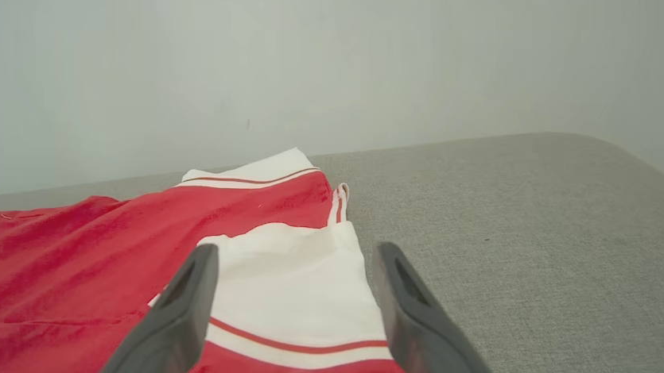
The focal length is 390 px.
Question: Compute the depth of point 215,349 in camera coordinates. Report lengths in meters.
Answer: 0.200 m

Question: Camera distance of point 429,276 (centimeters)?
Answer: 26.3 cm

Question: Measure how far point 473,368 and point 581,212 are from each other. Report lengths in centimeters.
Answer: 30.7 cm

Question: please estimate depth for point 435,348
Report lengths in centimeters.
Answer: 7.4 cm

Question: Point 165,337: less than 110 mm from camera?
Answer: yes

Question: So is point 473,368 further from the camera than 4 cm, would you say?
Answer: yes

